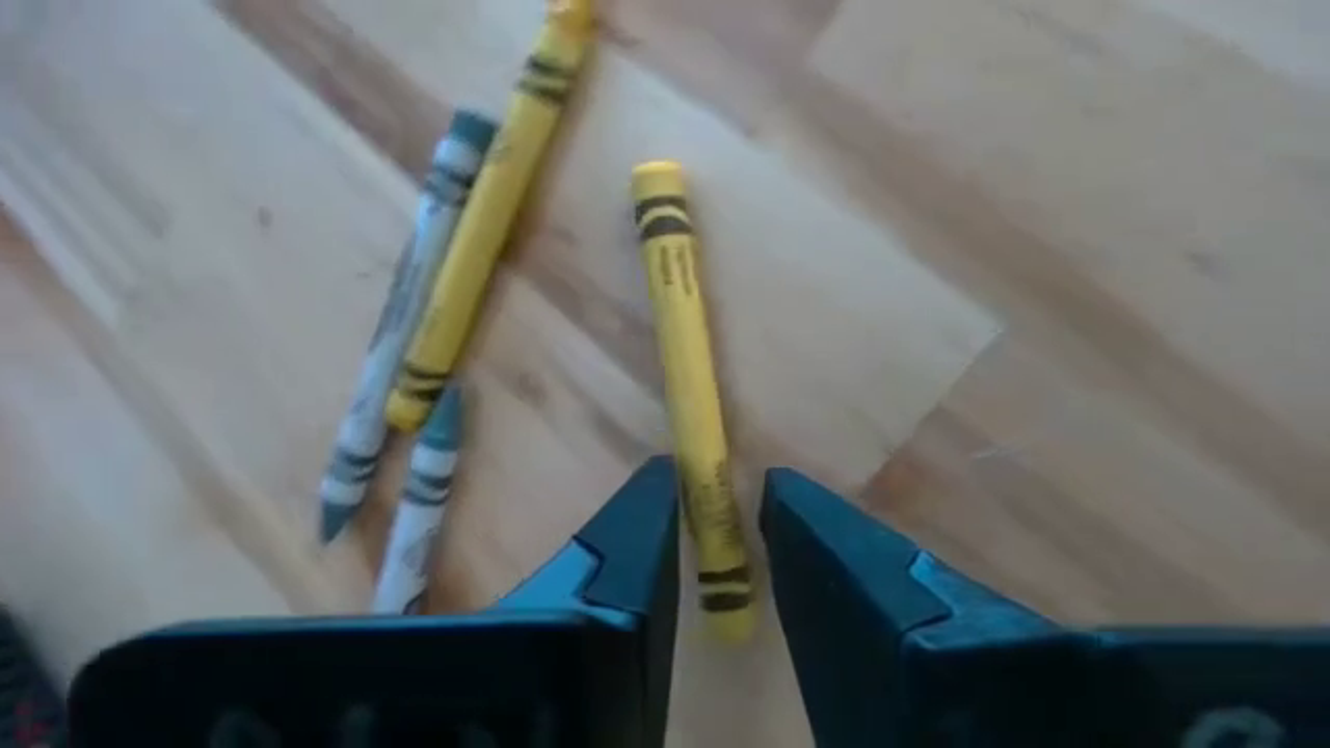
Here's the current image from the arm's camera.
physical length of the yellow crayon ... 76mm.
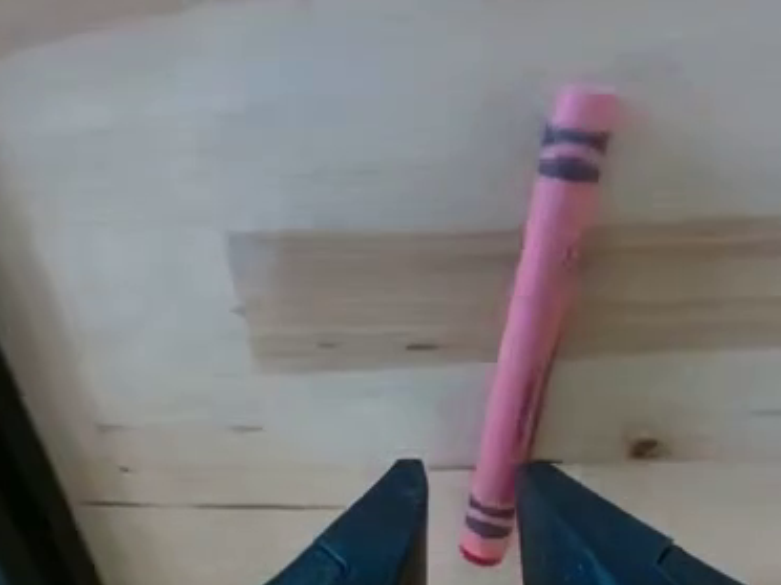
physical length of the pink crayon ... 80mm.
